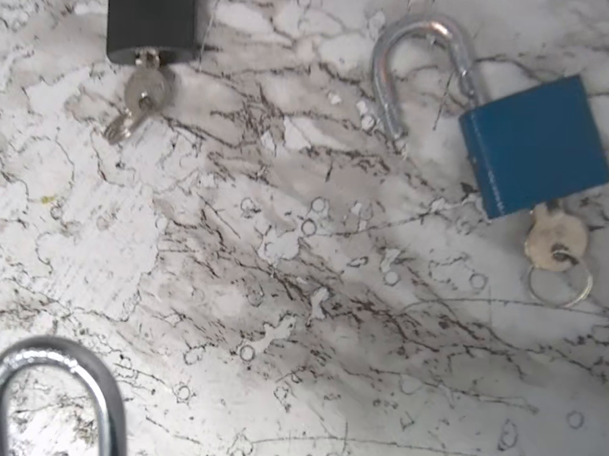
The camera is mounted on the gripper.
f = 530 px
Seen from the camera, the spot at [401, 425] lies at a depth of 18.8 centimeters.
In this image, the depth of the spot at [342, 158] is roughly 19.9 centimeters.
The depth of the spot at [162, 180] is 19.0 centimeters.
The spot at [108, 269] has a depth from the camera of 18.3 centimeters.
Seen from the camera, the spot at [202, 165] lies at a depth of 19.2 centimeters.
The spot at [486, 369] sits 19.5 centimeters from the camera.
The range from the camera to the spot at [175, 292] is 18.5 centimeters.
